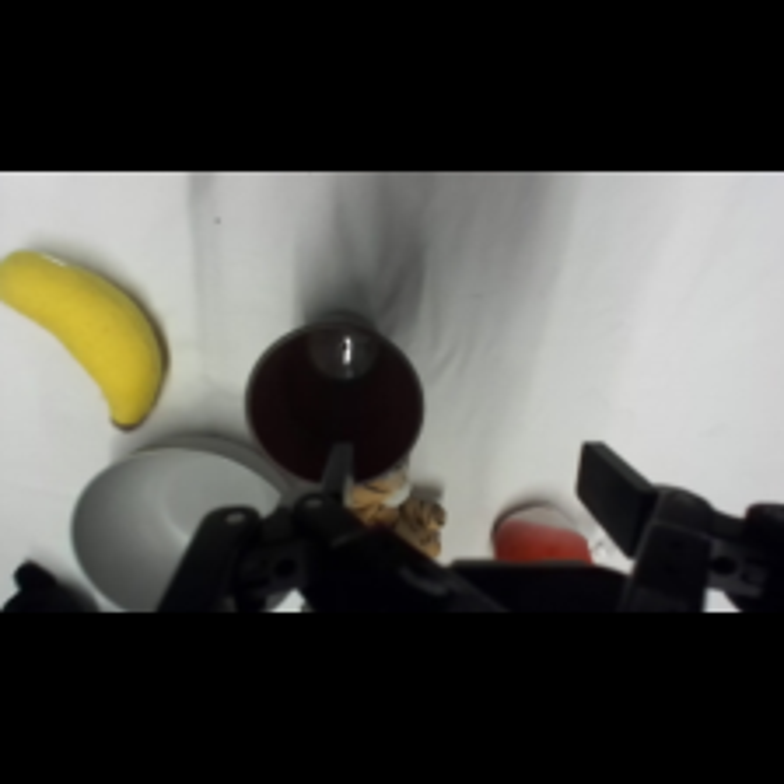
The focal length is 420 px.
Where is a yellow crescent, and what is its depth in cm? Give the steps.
Position in the image: (103, 337)
Opposite edges: (66, 345), (129, 290)
Apparent size = sqrt((129 - 66)^2 + (345 - 290)^2) = 84 px
Real size ≈ 5.6 cm
Distance = focal length * real size / apparent size = 420 * 5.6 / 84 = 28.0 cm
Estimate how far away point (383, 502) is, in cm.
33.7
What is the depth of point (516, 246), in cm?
32.0
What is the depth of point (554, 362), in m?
0.356
